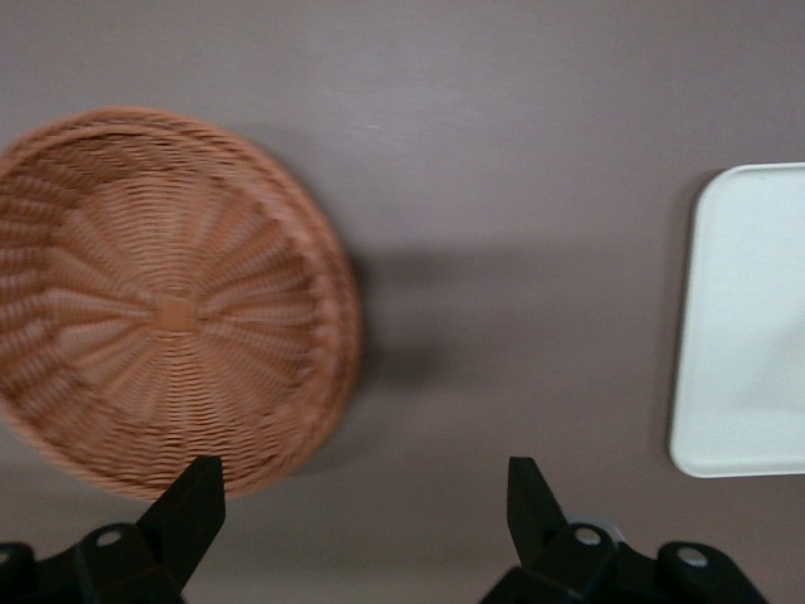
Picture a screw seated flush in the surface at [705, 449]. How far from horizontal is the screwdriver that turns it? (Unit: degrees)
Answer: 89
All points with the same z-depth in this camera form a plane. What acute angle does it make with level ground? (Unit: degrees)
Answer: 15
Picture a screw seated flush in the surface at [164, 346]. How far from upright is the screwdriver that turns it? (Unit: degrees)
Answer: 2
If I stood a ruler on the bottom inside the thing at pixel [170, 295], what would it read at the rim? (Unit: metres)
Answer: 0.043
